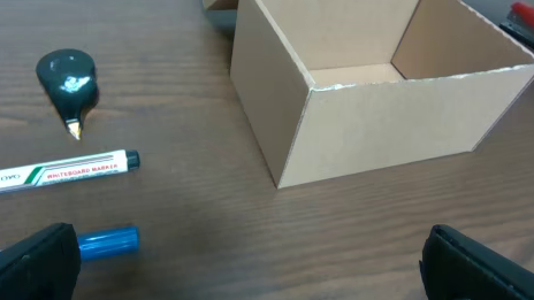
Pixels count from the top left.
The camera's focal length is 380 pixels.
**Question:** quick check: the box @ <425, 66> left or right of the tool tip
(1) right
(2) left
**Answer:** 1

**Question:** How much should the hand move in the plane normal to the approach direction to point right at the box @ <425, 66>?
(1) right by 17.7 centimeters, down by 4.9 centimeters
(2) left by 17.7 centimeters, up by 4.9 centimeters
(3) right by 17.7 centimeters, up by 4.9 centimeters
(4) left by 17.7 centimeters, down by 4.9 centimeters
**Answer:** 1

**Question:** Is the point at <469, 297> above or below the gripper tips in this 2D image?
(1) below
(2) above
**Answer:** 1

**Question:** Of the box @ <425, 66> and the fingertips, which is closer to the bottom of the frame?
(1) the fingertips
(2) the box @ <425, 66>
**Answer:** 1

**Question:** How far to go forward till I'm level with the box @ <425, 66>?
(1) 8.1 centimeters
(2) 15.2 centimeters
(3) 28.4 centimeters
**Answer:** 3

